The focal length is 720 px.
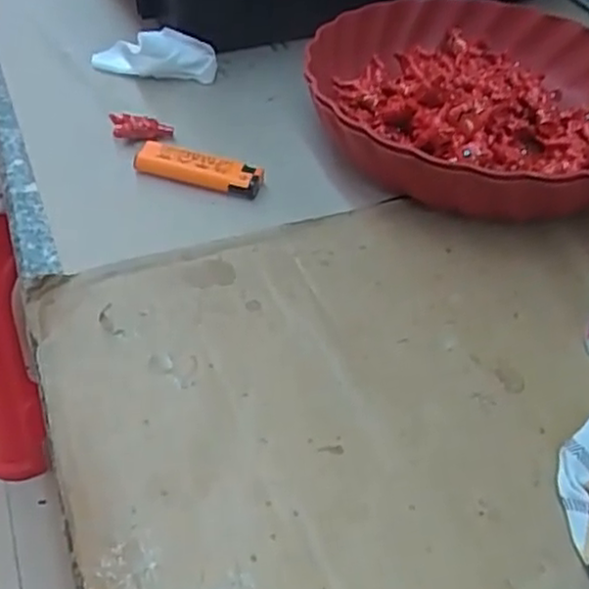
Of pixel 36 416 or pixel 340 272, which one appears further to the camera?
pixel 36 416

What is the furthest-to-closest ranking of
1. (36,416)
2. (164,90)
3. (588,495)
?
(36,416) > (164,90) > (588,495)

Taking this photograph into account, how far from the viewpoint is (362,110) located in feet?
1.673

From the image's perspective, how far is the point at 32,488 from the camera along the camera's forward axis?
1124 millimetres

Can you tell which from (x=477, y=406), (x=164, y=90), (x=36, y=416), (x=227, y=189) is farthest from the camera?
(x=36, y=416)

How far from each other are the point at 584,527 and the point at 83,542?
20.6cm

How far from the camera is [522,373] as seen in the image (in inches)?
14.28

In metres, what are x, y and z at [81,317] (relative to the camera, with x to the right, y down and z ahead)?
(-0.107, 0.012, 0.366)

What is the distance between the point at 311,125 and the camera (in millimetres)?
518

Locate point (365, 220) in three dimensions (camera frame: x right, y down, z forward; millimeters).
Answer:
(43, -45, 438)

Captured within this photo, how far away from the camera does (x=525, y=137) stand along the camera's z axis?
1.546ft

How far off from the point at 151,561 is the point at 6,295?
735 mm

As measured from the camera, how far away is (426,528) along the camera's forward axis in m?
0.303

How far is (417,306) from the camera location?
38.8cm

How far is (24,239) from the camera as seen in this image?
418 millimetres

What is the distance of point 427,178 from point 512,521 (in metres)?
0.194

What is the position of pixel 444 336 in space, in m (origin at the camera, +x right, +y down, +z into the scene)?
(0.079, 0.022, 0.376)

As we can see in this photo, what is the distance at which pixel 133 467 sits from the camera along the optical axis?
0.314 metres

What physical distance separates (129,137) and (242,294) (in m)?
0.169

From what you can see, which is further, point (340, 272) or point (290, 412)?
point (340, 272)

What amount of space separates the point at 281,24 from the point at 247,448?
0.471m

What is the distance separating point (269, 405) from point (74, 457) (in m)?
0.089

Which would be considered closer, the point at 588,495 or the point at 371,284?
the point at 588,495
